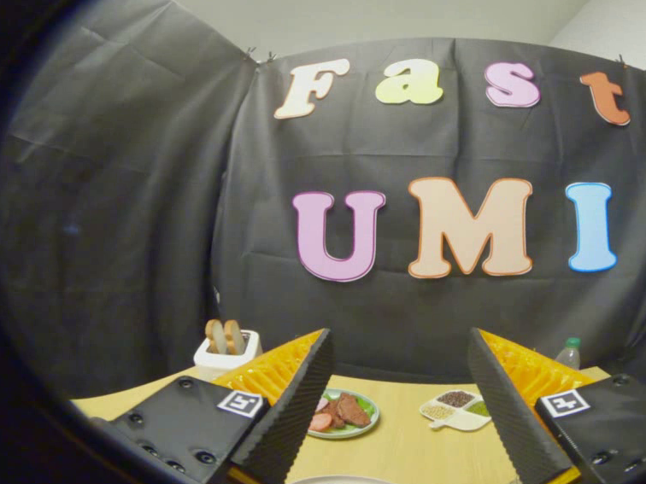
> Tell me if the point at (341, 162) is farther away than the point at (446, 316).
Yes.
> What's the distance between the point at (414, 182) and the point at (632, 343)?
97.8cm.
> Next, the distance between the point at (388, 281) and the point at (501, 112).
74.0cm.
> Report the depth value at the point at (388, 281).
79.9cm.
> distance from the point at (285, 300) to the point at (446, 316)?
51.6cm.
